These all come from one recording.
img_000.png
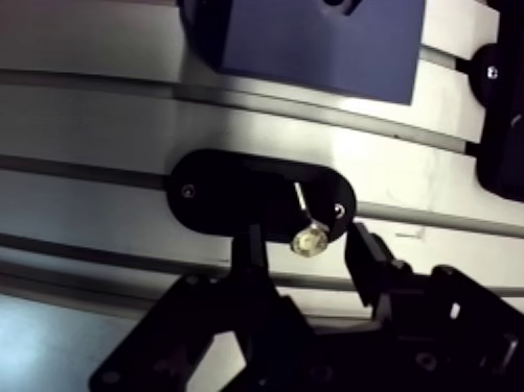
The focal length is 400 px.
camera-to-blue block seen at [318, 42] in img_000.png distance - 5.4 in.
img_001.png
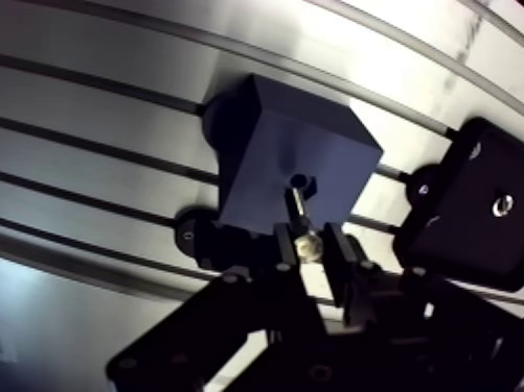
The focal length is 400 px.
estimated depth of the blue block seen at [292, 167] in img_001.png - 8.7 in.
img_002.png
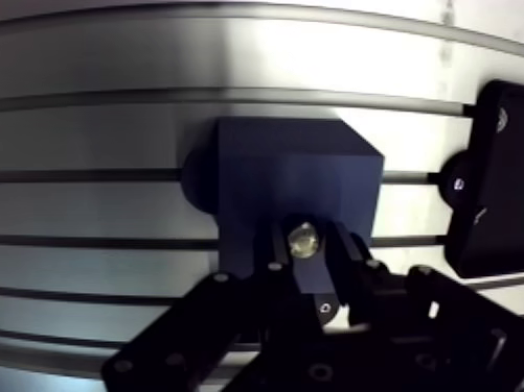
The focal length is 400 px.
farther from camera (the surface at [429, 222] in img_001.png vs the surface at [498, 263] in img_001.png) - The surface at [498, 263] in img_001.png.
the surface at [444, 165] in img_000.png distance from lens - 9.2 in.
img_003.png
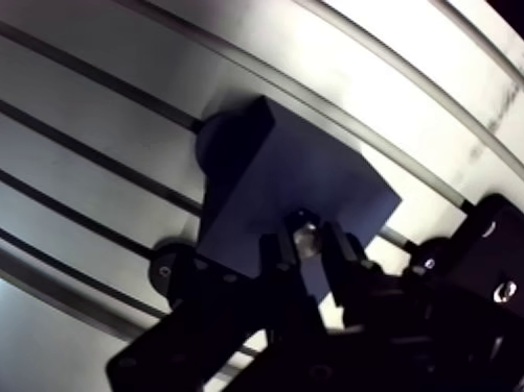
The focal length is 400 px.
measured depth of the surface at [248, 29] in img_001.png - 9.5 in.
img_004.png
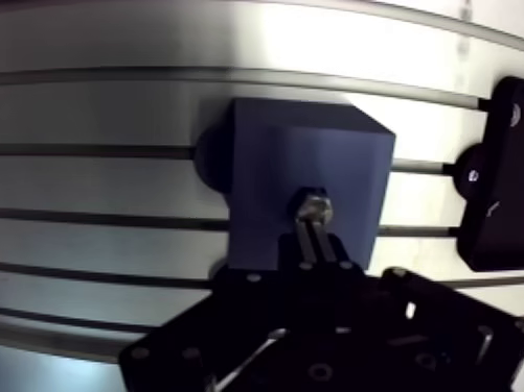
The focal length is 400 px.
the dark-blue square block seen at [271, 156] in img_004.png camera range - 7.0 in.
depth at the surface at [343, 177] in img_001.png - 8.9 in.
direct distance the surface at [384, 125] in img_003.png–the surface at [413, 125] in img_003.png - 0.8 in.
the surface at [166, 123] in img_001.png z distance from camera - 10.8 in.
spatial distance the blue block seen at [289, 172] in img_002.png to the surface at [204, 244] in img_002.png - 4.5 in.
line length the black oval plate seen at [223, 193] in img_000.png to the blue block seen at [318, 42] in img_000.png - 3.9 in.
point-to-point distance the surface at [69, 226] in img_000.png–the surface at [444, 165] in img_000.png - 9.0 in.
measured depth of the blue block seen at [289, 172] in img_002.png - 7.0 in.
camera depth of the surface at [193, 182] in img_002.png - 9.2 in.
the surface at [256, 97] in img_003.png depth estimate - 9.2 in.
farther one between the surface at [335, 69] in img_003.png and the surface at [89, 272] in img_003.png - The surface at [89, 272] in img_003.png.
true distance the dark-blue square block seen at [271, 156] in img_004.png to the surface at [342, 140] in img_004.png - 1.3 in.
